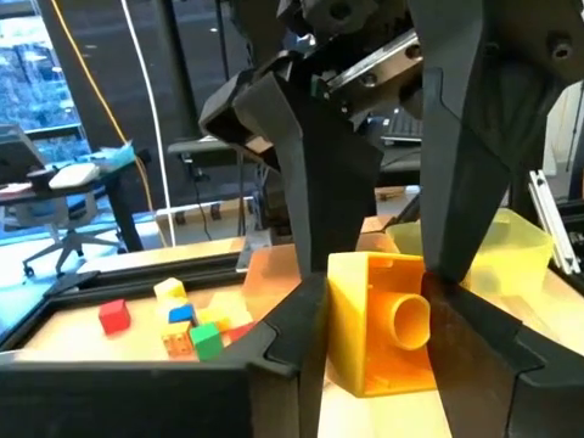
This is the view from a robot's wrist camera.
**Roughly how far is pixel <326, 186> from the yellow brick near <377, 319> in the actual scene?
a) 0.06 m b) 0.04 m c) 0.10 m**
a

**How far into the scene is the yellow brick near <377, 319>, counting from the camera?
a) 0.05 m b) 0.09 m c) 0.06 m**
b

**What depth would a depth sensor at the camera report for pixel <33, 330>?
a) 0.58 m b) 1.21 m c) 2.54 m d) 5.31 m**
a

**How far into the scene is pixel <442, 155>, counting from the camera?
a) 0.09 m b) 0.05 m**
a

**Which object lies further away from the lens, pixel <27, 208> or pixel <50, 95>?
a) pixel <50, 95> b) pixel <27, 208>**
a

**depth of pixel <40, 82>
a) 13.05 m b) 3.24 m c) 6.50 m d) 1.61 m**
b

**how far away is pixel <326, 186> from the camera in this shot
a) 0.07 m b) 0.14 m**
b

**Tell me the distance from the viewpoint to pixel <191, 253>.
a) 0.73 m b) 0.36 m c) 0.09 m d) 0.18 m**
a

